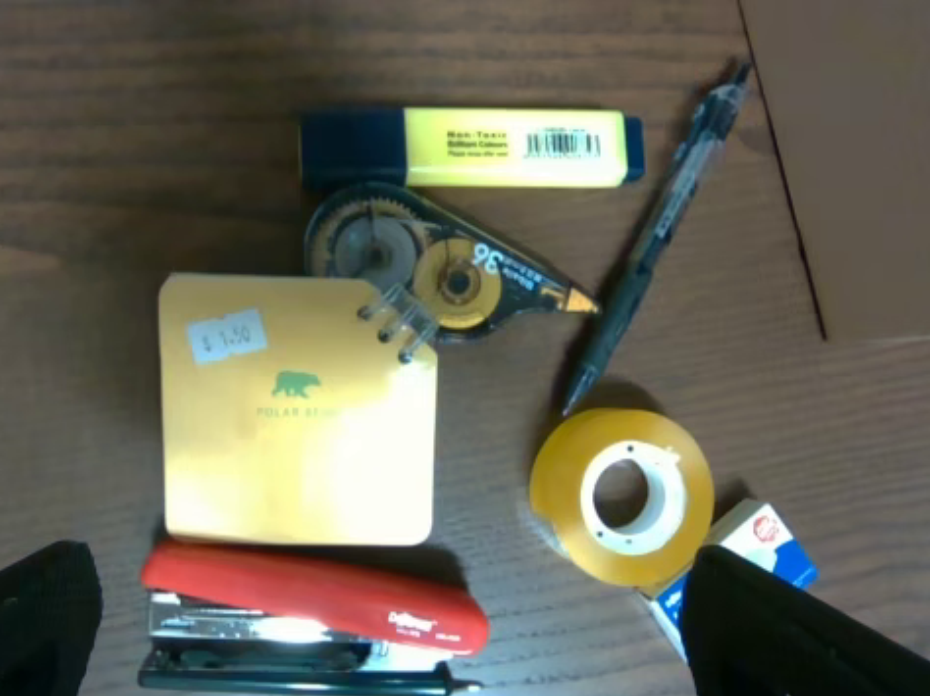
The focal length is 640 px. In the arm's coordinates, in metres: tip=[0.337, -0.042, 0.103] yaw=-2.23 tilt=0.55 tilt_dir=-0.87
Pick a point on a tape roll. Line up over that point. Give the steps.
Tape roll: pixel (636, 555)
Where the gripper would land: (342, 494)
Gap right in the image: about 0.092 m
Gap up in the image: about -0.020 m
Image right, in the arm's axes = (cos(yaw), sin(yaw)) = (cos(-2.23), sin(-2.23)) = (-0.612, -0.790)
Image up, in the arm's axes = (-sin(yaw), cos(yaw)) = (0.790, -0.612)
Move = gap right * image right + gap up * image up = 0.092 * (-0.612, -0.790) + (-0.020) * (0.790, -0.612) = (-0.072, -0.060) m
New position = tip + move = (0.337, -0.042) + (-0.072, -0.060) = (0.265, -0.102) m
Length of the move = sqrt((-0.072)^2 + (-0.060)^2) = 0.094 m
Lined up to begin with (within 0.02 m)? 0.094 >= 0.02, so no
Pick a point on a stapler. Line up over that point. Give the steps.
Stapler: pixel (273, 624)
Where the gripper would land: (342, 494)
Gap right in the image: about -0.020 m
Gap up in the image: about -0.037 m
Image right, in the arm's axes = (cos(yaw), sin(yaw)) = (cos(-2.23), sin(-2.23)) = (-0.612, -0.790)
Image up, in the arm's axes = (-sin(yaw), cos(yaw)) = (0.790, -0.612)
Move = gap right * image right + gap up * image up = -0.020 * (-0.612, -0.790) + (-0.037) * (0.790, -0.612) = (-0.017, 0.038) m
New position = tip + move = (0.337, -0.042) + (-0.017, 0.038) = (0.320, -0.004) m
Length of the move = sqrt((-0.017)^2 + 0.038^2) = 0.042 m
Lined up to begin with (within 0.02 m)? 0.042 >= 0.02, so no
